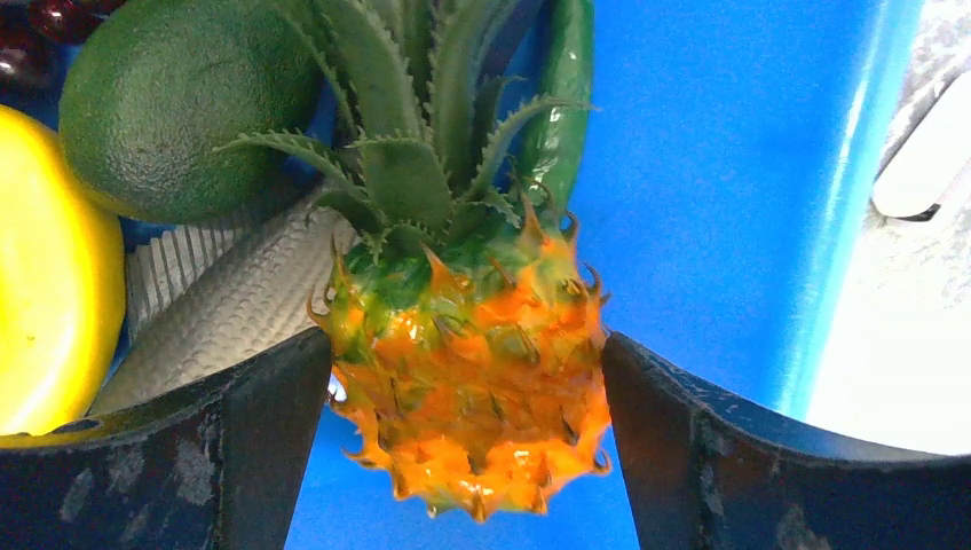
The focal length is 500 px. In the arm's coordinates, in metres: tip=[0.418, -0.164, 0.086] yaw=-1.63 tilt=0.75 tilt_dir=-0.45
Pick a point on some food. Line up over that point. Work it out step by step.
Food: pixel (62, 249)
Spot straight below the gripper: (464, 336)
Error right in the image ≈ -0.113 m
Error up in the image ≈ 0.024 m
Image right, in the arm's axes = (cos(yaw), sin(yaw)) = (cos(-1.63), sin(-1.63)) = (-0.059, -0.998)
Image up, in the arm's axes = (-sin(yaw), cos(yaw)) = (0.998, -0.059)
Move = error right * image right + error up * image up = -0.113 * (-0.059, -0.998) + 0.024 * (0.998, -0.059) = (0.031, 0.111) m
Target = tip + move = (0.418, -0.164) + (0.031, 0.111) = (0.449, -0.053) m
Length of the move = sqrt(0.031^2 + 0.111^2) = 0.115 m
Lined up before the move (within 0.02 m)? 0.115 >= 0.02, so no
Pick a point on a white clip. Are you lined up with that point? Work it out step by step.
White clip: pixel (922, 188)
Spot straight below the gripper: (464, 336)
Error right in the image ≈ 0.294 m
Error up in the image ≈ 0.043 m
Image right, in the arm's axes = (cos(yaw), sin(yaw)) = (cos(-1.63), sin(-1.63)) = (-0.059, -0.998)
Image up, in the arm's axes = (-sin(yaw), cos(yaw)) = (0.998, -0.059)
Move = error right * image right + error up * image up = 0.294 * (-0.059, -0.998) + 0.043 * (0.998, -0.059) = (0.026, -0.296) m
Target = tip + move = (0.418, -0.164) + (0.026, -0.296) = (0.444, -0.460) m
Length of the move = sqrt(0.026^2 + (-0.296)^2) = 0.297 m
Lined up (within 0.02 m)? 0.297 >= 0.02, so no
